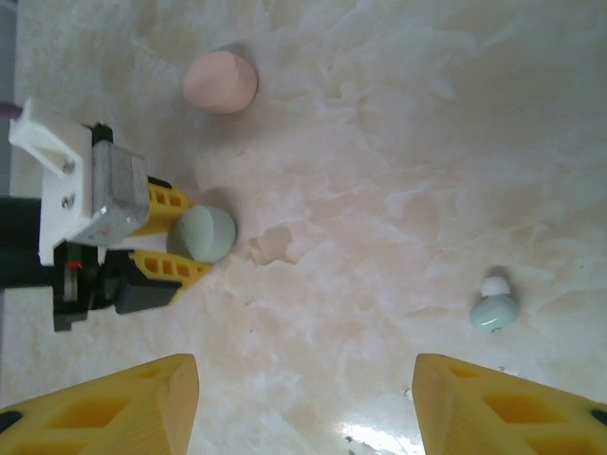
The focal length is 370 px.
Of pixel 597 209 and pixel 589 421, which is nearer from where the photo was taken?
pixel 589 421

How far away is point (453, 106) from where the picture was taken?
0.196m

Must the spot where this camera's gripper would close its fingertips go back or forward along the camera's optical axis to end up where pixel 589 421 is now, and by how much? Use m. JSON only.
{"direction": "back", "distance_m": 0.033}

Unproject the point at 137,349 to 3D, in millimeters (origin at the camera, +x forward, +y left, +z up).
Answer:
(349, 157, -111)

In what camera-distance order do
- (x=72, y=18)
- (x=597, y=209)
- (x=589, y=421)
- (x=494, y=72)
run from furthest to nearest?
(x=72, y=18) > (x=494, y=72) > (x=597, y=209) > (x=589, y=421)

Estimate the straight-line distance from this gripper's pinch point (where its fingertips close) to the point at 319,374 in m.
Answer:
0.152

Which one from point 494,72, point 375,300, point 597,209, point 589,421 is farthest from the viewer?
point 375,300

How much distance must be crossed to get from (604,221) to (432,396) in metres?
0.132

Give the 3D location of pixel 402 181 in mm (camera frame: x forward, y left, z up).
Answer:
(210, -56, 28)

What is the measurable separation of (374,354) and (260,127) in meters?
0.174

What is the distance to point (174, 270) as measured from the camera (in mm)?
251

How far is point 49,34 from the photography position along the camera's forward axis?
50.1 cm

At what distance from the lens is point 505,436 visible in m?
0.057

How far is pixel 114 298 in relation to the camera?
23.3 cm

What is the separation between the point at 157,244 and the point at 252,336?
0.443ft

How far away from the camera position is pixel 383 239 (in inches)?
8.45

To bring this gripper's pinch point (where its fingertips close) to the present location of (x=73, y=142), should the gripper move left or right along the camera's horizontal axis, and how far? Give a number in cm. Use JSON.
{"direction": "left", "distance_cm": 11.1}

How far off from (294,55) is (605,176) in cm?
19.5

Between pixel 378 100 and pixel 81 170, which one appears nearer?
pixel 81 170

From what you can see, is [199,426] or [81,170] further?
[199,426]

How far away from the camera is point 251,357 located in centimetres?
26.7

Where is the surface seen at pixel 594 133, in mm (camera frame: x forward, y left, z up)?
(161, -127, 43)

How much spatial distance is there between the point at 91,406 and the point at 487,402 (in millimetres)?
75

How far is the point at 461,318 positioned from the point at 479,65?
0.425ft

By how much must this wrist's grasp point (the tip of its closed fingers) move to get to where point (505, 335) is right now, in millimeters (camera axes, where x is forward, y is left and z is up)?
(83, -96, -14)

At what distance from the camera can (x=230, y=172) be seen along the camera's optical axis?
28.8cm

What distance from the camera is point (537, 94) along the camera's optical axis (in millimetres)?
174
